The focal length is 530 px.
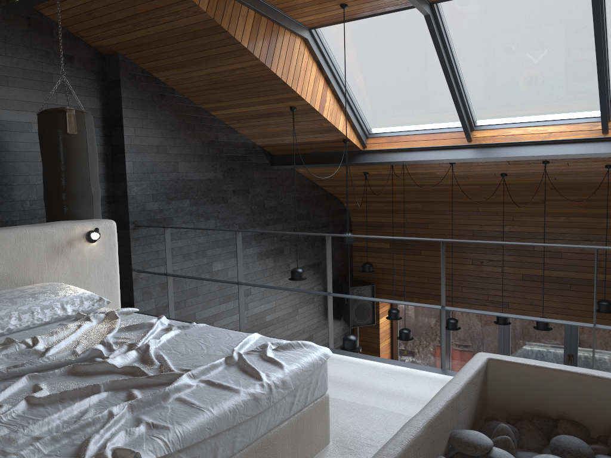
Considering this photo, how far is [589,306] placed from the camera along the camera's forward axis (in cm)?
729

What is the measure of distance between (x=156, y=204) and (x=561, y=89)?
425cm

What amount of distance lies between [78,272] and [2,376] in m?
1.50

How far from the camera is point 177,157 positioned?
587 cm

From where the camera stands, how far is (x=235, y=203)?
22.0 ft

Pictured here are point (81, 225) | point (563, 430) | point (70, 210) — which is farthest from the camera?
point (70, 210)

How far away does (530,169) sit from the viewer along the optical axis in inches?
243

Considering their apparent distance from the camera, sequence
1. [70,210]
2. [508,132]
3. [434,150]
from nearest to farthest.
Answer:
[70,210]
[508,132]
[434,150]

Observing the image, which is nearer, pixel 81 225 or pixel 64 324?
pixel 64 324

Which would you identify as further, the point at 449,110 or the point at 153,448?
the point at 449,110

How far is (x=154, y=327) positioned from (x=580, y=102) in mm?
4626

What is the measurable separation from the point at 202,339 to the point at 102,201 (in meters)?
3.37

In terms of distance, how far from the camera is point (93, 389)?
186 cm

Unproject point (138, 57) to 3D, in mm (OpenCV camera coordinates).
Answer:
(-1650, -1686, 5235)

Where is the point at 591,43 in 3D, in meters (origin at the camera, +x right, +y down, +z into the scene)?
(2.50, -1.61, 4.62)

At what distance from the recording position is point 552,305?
297 inches

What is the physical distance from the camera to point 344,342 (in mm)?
5119

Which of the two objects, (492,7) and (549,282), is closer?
(492,7)

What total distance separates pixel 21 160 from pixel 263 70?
2.31 m

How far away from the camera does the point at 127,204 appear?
5350 mm

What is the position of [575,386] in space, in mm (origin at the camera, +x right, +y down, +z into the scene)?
(1056, 622, 2070)

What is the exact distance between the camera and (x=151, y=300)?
5.63m

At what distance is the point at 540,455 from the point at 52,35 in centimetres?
503
